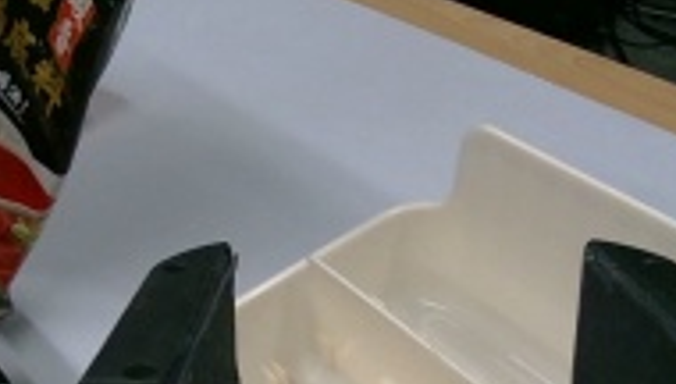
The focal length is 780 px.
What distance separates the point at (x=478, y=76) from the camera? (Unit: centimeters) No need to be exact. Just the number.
47

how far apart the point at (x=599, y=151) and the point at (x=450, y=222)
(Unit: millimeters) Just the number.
147

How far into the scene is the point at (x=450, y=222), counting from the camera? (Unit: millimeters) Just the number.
298

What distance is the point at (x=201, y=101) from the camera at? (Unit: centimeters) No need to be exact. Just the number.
47

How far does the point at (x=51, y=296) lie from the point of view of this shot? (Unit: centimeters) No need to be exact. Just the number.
35

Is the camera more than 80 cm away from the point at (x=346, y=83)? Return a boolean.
False

